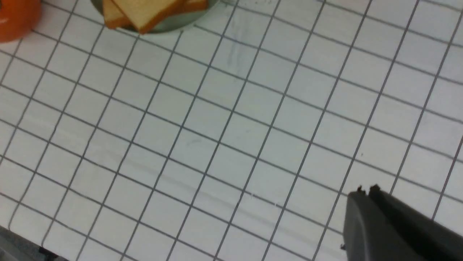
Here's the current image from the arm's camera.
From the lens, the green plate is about 15.4 inches away.
